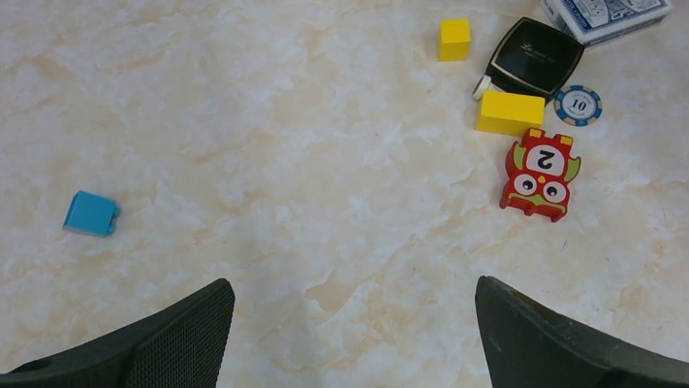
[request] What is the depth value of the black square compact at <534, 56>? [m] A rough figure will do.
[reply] Its depth is about 0.36 m.
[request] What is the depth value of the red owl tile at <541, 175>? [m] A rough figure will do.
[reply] Its depth is about 0.33 m.
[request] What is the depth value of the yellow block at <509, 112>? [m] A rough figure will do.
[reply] Its depth is about 0.34 m.
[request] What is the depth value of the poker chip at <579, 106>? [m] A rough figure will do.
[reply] Its depth is about 0.36 m.
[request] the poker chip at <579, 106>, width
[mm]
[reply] 42 mm wide.
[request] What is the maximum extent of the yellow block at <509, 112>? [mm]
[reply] 51 mm or so.
